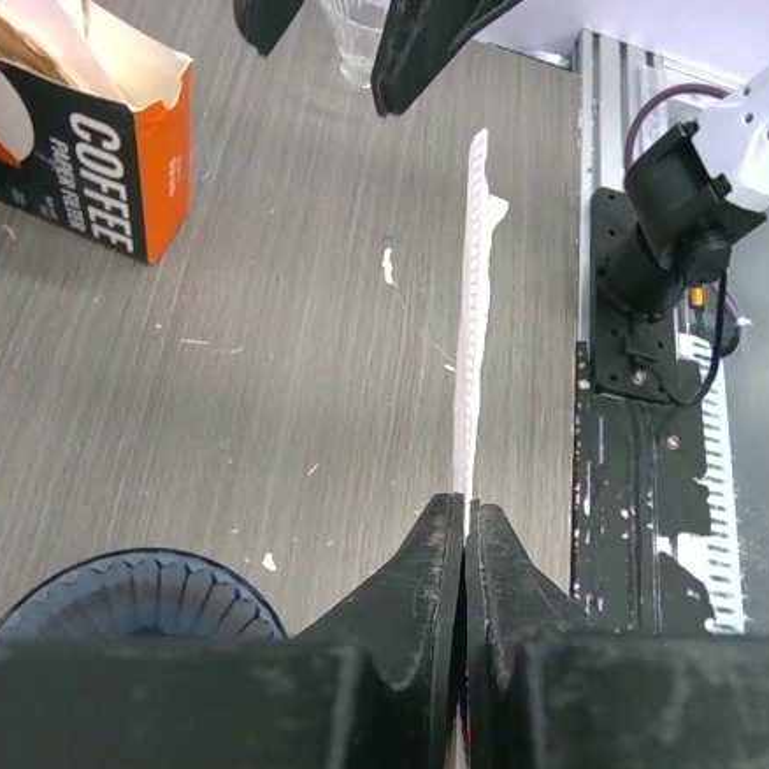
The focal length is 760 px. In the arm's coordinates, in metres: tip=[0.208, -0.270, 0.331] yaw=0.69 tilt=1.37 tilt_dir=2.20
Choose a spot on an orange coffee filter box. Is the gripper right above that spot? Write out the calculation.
Orange coffee filter box: pixel (53, 100)
Where the gripper would land: (315, 716)
Error right in the image ≈ -0.176 m
Error up in the image ≈ 0.284 m
Image right, in the arm's axes = (cos(yaw), sin(yaw)) = (cos(0.69), sin(0.69)) = (0.771, 0.637)
Image up, in the arm's axes = (-sin(yaw), cos(yaw)) = (-0.637, 0.771)
Move = error right × image right + error up × image up = -0.176 × (0.771, 0.637) + 0.284 × (-0.637, 0.771) = (-0.317, 0.107) m
Target = tip + move = (0.208, -0.270) + (-0.317, 0.107) = (-0.109, -0.163) m
Distance to move = √((-0.317)² + 0.107²) = 0.335 m
Lined up (within 0.02 m)? 0.335 ≥ 0.02, so no
